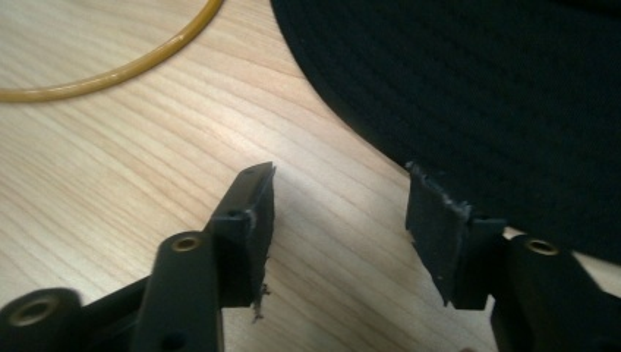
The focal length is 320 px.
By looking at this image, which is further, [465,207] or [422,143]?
[422,143]

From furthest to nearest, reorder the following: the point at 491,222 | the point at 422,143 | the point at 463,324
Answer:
the point at 422,143, the point at 463,324, the point at 491,222

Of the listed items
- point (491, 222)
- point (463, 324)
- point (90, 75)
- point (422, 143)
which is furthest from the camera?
point (90, 75)

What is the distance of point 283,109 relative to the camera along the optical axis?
132 mm

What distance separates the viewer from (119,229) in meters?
0.109

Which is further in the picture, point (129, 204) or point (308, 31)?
point (308, 31)

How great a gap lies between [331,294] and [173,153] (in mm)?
78

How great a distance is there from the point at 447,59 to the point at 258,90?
77 mm

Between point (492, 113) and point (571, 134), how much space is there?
0.083 ft

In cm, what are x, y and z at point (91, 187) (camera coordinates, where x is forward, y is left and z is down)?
(11.6, 8.0, 0.4)

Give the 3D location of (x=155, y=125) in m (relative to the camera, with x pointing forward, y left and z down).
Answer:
(0.128, 0.062, -0.020)

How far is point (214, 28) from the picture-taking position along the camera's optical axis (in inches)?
6.00

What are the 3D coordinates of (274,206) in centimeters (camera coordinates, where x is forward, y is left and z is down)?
(11.3, 1.2, 1.1)

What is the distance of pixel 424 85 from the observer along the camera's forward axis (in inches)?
4.77

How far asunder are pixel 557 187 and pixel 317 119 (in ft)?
0.288

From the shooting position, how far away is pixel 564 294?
53 millimetres

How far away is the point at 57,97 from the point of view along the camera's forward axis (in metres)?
0.132

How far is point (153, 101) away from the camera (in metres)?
0.133

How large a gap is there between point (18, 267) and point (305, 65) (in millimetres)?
126

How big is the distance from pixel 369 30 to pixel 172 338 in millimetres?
130

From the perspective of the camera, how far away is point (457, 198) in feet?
0.240

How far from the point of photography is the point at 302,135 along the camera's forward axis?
0.126m

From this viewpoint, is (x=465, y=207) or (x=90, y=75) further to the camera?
(x=90, y=75)
